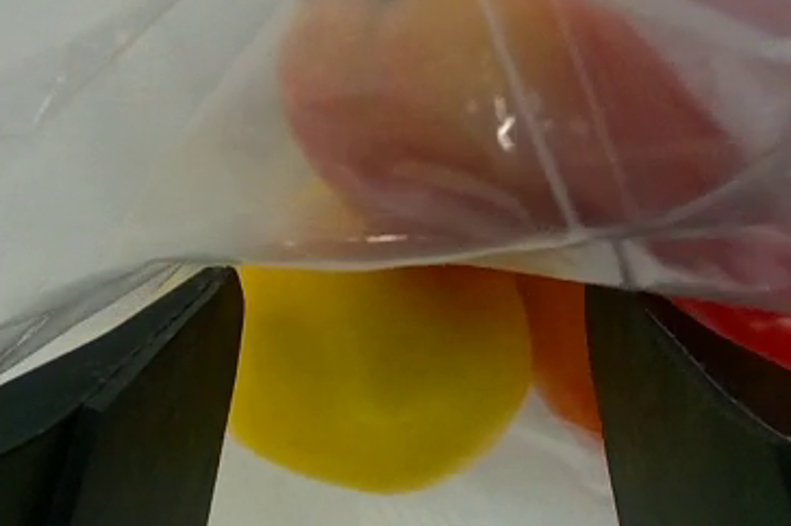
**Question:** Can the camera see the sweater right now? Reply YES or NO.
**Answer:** NO

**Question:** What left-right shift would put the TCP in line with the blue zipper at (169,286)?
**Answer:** blue zipper not found

